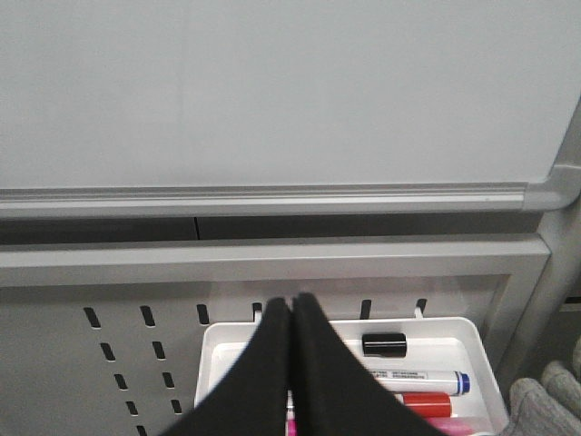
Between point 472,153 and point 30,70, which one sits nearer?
point 30,70

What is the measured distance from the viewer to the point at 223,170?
0.25 meters

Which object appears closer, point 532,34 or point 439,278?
point 532,34

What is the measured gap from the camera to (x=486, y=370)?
0.30 m

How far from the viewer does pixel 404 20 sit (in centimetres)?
20.2

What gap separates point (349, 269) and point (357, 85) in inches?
4.82

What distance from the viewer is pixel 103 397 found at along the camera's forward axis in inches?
15.62

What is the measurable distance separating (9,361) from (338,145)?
31.9 cm

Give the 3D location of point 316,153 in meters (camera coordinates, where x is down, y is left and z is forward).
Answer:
(-0.030, -0.012, 0.243)

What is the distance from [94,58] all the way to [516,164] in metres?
0.23

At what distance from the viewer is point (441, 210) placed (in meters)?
0.26

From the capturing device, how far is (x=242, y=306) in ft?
1.09

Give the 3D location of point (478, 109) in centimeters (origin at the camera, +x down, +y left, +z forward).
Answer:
(-5.1, -9.5, 23.0)

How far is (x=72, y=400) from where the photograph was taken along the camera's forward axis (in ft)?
1.30

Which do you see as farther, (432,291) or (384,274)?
(432,291)

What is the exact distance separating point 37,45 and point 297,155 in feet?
0.43

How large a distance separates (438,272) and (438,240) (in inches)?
0.83

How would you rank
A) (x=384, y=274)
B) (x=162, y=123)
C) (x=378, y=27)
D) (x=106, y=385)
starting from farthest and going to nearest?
(x=106, y=385) → (x=384, y=274) → (x=162, y=123) → (x=378, y=27)

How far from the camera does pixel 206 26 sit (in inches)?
7.94

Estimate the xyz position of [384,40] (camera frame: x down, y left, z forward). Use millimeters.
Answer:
(-78, -42, 207)

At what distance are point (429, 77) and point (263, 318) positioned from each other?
0.17 m

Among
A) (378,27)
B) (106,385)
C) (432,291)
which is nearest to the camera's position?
(378,27)

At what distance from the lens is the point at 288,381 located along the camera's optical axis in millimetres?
79
